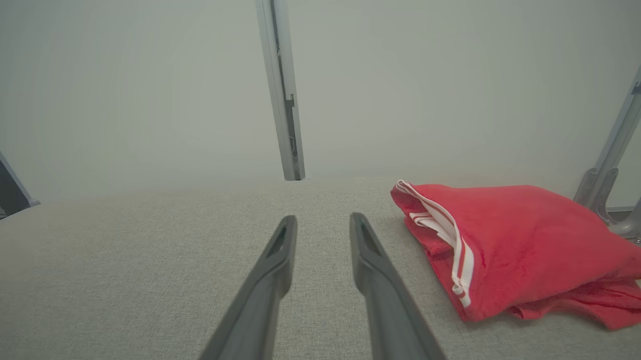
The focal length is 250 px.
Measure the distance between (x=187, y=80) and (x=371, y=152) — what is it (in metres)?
0.572

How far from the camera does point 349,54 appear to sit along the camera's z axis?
65.1 centimetres

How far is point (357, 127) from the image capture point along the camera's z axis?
0.740 meters

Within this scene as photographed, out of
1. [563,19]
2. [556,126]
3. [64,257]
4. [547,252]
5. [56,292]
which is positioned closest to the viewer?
[547,252]

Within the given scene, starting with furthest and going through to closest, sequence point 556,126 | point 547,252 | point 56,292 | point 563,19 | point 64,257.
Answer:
point 556,126 > point 563,19 > point 64,257 > point 56,292 > point 547,252

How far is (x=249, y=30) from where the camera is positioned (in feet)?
2.067

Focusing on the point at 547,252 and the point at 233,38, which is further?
the point at 233,38

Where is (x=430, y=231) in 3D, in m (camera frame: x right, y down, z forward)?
(0.127, 0.037, 0.283)

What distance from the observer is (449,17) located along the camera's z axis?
603 mm

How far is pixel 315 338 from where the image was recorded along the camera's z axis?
0.705 feet

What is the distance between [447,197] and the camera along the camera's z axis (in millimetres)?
282

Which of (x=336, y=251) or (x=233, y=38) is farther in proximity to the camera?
(x=233, y=38)

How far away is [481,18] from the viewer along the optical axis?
60.0cm

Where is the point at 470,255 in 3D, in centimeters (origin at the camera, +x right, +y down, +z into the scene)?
(13.5, 5.0, 22.0)

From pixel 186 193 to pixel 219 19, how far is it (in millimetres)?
467

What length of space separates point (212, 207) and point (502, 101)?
0.806 metres

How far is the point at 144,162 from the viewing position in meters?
0.805

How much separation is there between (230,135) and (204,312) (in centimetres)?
62.2

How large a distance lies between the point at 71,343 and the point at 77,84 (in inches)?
32.28

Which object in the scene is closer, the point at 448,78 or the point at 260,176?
the point at 448,78

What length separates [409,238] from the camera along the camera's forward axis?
1.026ft

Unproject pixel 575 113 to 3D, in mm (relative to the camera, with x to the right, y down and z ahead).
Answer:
(751, -256, 692)

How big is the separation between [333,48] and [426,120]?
1.086ft
